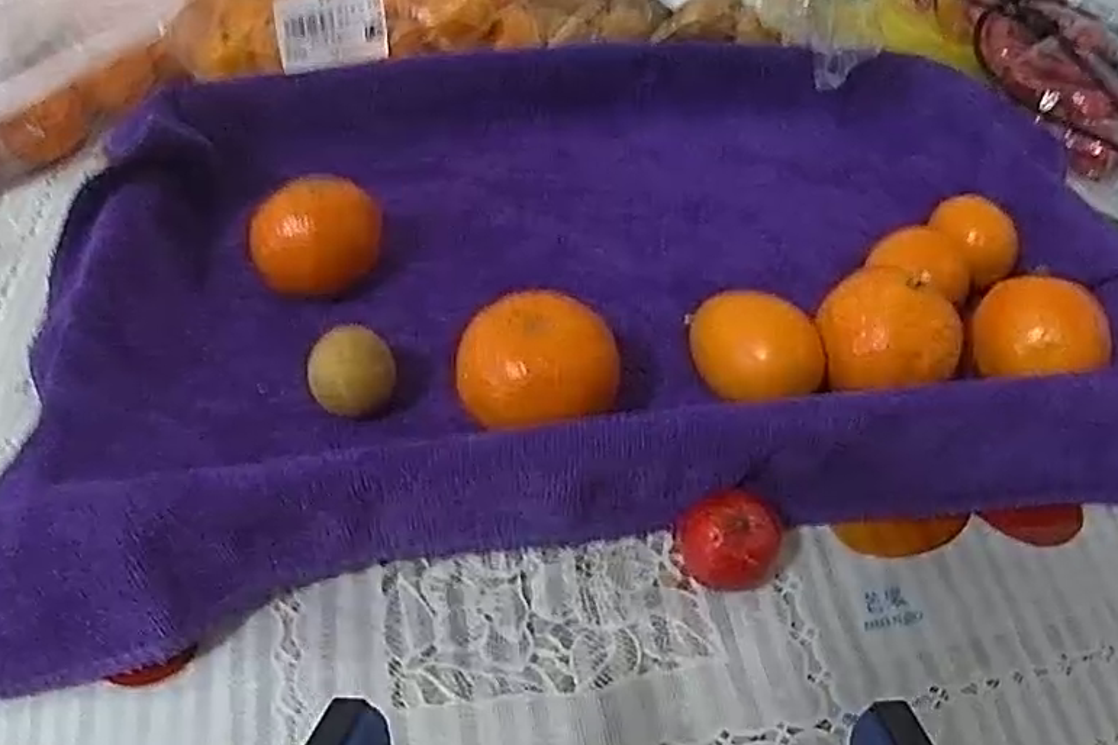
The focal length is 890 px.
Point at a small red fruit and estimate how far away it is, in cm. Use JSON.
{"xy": [725, 539], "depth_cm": 20.4}
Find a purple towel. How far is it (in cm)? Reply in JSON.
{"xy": [179, 487], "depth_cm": 18.0}
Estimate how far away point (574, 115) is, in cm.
33.7
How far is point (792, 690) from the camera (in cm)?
20.1
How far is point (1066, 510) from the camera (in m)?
0.239
